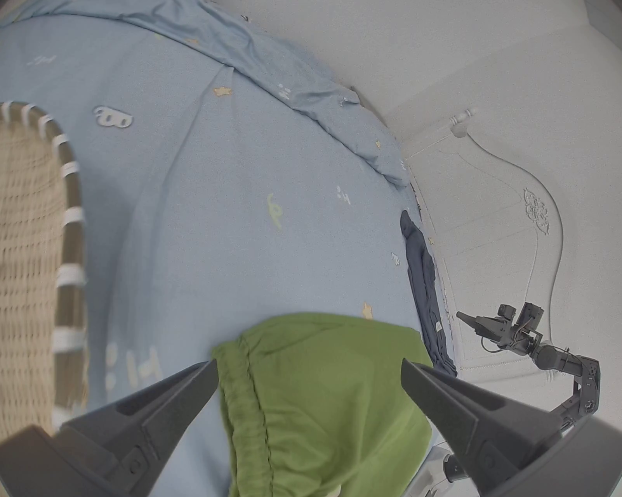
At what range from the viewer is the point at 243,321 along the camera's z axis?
0.591ft

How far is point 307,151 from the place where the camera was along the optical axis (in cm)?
38.7

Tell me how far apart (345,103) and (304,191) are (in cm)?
43.4

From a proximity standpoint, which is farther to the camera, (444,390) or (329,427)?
(329,427)

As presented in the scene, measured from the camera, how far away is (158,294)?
0.447 feet

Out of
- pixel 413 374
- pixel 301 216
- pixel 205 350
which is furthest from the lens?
pixel 301 216

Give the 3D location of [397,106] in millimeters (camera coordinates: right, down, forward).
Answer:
(691, -1169, 1387)

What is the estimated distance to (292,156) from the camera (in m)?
0.343

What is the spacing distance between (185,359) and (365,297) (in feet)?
0.959

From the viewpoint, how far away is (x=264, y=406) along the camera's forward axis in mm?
134

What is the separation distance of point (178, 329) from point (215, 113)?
0.290 meters

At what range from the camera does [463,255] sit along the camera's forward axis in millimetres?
816

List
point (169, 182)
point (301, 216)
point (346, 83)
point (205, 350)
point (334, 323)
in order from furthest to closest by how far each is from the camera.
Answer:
point (346, 83), point (301, 216), point (334, 323), point (169, 182), point (205, 350)

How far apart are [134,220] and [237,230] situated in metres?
0.103

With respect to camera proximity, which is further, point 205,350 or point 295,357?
point 295,357

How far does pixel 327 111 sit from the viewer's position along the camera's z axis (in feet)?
1.568

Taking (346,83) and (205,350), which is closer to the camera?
(205,350)

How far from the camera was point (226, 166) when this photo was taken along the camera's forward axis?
23.5cm

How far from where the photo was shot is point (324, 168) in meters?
0.408

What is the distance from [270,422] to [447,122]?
1.529 m

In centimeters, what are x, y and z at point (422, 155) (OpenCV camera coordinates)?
(67.1, -57.4, 108.0)

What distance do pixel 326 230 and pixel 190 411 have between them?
0.301 metres

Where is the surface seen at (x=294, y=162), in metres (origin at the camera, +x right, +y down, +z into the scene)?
(-0.029, -0.151, 0.340)
